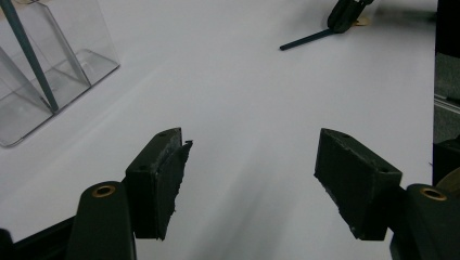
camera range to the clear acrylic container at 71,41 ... 19 centimetres
